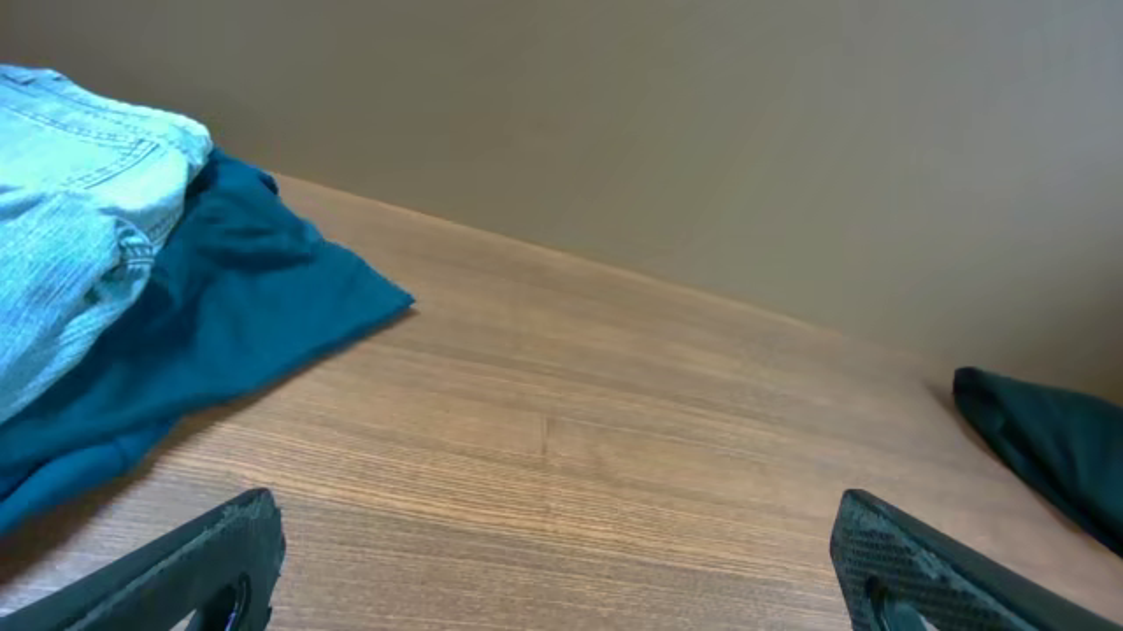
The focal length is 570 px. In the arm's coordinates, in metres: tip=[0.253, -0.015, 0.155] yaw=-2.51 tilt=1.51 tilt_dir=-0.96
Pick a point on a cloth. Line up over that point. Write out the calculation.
Cloth: at (102, 158)
Where the gripper would land: below the picture
Gap right in the picture ~ -0.290 m
Gap up in the picture ~ 0.318 m
Picture right, in the arm's axes = (cos(yaw), sin(yaw)) = (cos(-2.51), sin(-2.51)) = (-0.807, -0.590)
Picture up, in the arm's axes = (-sin(yaw), cos(yaw)) = (0.590, -0.807)
Move = gap right * picture right + gap up * picture up = -0.290 * (-0.807, -0.590) + 0.318 * (0.590, -0.807) = (0.422, -0.086) m
Target = tip + move = (0.253, -0.015) + (0.422, -0.086) = (0.675, -0.101) m
Distance to move = sqrt(0.422**2 + (-0.086)**2) = 0.431 m
Lined up before the move (within 0.02 m)? 0.431 >= 0.02, so no
